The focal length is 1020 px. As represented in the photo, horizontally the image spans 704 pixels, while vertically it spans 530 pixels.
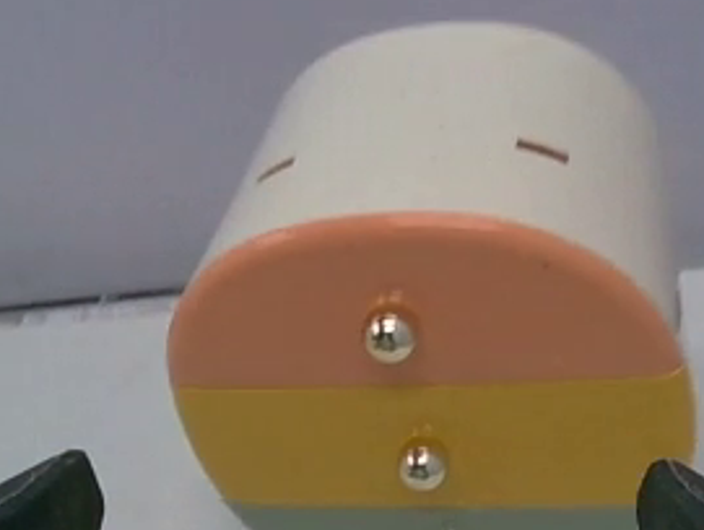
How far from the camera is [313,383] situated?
42.4 centimetres

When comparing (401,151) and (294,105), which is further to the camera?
(294,105)

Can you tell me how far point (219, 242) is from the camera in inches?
16.65

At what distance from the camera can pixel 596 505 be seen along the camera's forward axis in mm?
441

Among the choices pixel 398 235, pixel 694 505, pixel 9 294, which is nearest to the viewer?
pixel 694 505

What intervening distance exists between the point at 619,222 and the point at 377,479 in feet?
0.516

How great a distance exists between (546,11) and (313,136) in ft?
0.856

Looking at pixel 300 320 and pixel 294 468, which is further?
pixel 294 468

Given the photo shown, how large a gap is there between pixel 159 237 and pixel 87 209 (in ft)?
0.190

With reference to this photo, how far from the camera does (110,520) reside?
63.5 centimetres

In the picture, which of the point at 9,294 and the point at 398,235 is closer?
the point at 398,235

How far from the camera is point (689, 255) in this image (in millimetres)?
742

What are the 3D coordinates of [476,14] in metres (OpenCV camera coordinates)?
(0.079, -0.157, 0.656)

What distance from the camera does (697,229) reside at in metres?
0.730

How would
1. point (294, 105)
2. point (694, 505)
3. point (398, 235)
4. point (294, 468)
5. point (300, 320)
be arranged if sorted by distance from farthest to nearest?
point (294, 105) > point (294, 468) > point (300, 320) > point (398, 235) > point (694, 505)

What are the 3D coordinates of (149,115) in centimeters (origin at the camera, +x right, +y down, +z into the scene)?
(-14.1, -10.3, 73.7)

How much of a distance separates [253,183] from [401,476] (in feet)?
0.470

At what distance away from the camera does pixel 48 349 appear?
78.8cm

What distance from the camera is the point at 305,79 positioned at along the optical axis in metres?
0.526

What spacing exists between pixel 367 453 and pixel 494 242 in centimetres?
12.7

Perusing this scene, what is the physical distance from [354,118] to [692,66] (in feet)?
1.003

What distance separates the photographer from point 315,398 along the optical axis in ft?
1.409

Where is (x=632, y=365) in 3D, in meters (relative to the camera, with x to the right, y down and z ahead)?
(0.109, 0.039, 0.388)
